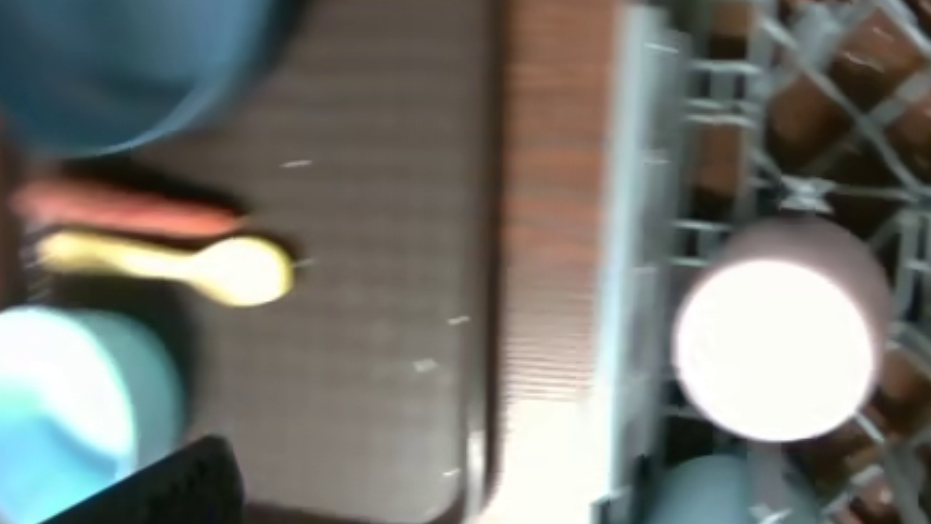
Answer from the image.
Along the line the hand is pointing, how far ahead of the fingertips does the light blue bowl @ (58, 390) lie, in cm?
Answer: Approximately 25.2 cm.
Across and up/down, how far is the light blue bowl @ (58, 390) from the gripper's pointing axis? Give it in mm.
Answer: Move the gripper 298 mm to the left and 175 mm down.
